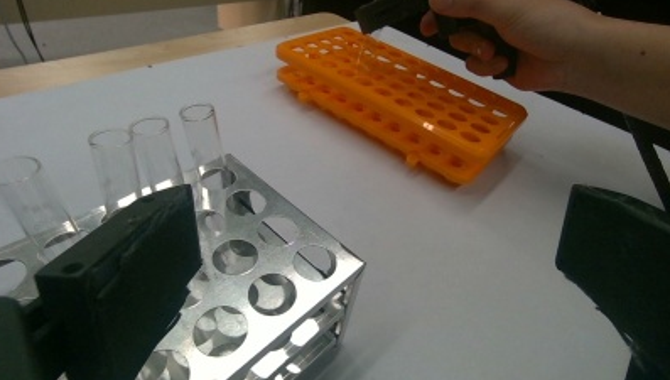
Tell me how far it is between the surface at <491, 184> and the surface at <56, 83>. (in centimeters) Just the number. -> 46.6
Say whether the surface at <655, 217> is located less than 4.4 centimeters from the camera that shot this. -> no
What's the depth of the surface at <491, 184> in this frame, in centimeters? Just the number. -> 34.1
